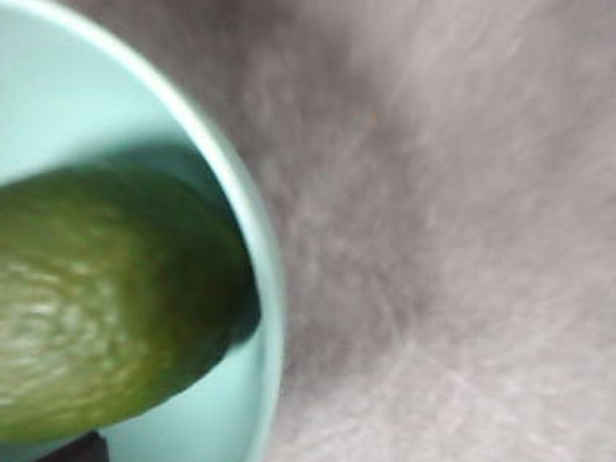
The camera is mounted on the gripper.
Depth to the spot at (562, 19), please.
=> 154 millimetres
Can you tell if the spot at (44, 306) is closer to the camera than the spot at (456, 369)? Reply YES or NO.
=> YES
Is the separation between the spot at (587, 166) and the camera under 100 millimetres? Reply YES or NO.
=> NO
how far away is the spot at (248, 158) from the camera in this shot
=> 173 millimetres
Distance of the spot at (460, 74) from the lens?
=> 160 millimetres
distance from camera to the spot at (580, 275)?
=> 159 millimetres
